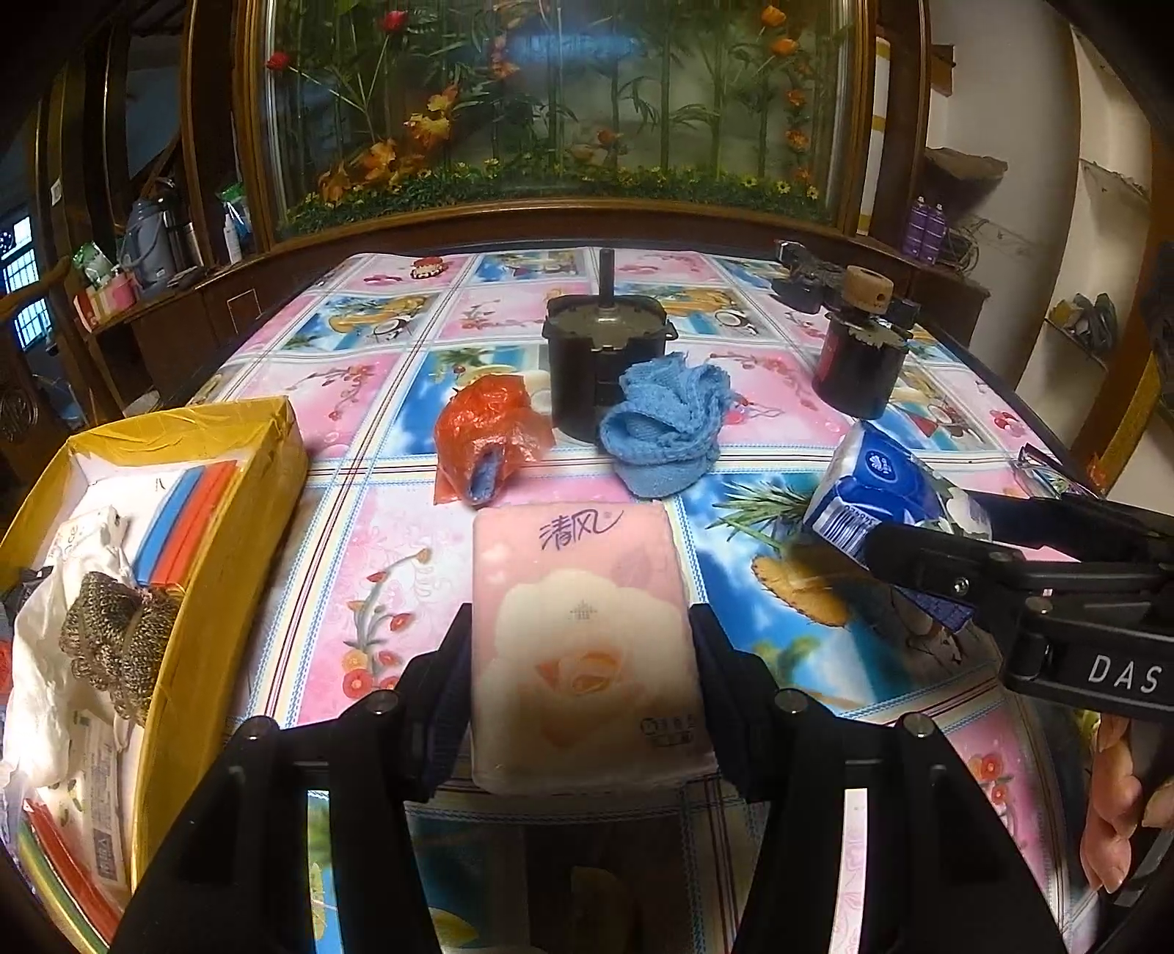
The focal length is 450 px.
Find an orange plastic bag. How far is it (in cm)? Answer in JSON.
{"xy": [481, 434], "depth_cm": 18.6}
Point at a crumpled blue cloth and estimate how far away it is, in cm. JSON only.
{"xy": [660, 425], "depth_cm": 18.2}
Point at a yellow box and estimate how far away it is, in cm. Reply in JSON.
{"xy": [227, 514], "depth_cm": 13.5}
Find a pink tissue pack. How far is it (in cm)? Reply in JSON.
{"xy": [579, 557], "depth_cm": 11.8}
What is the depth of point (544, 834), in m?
0.104
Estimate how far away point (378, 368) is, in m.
0.299
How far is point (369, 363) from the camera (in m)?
0.304
